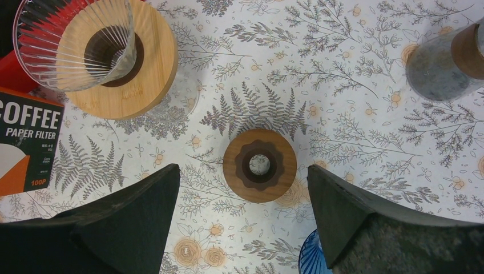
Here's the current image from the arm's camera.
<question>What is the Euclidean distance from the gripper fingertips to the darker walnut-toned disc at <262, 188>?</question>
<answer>187 mm</answer>
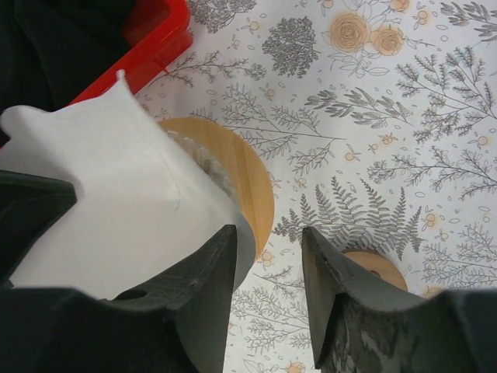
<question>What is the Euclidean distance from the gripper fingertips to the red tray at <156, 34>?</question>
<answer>224 mm</answer>
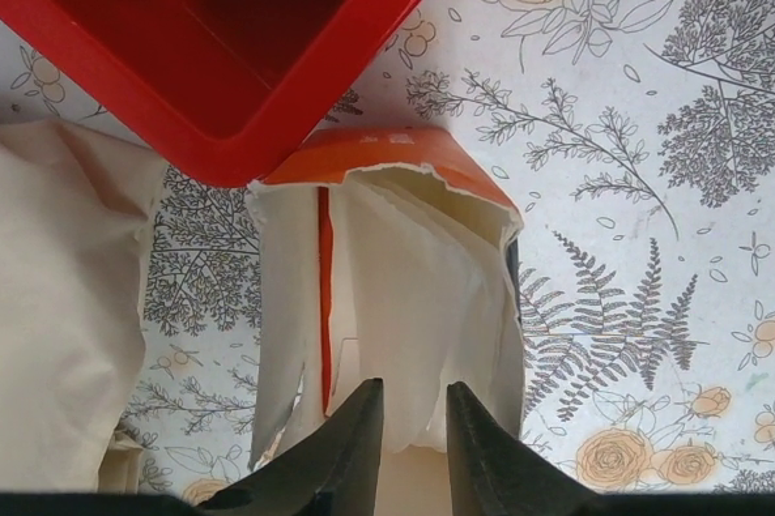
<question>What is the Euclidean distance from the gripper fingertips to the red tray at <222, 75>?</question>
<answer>128 mm</answer>
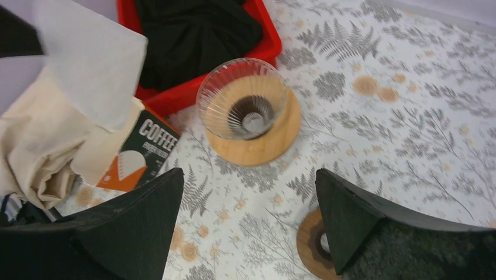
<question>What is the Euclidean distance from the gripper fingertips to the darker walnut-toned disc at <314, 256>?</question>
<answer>259 mm</answer>
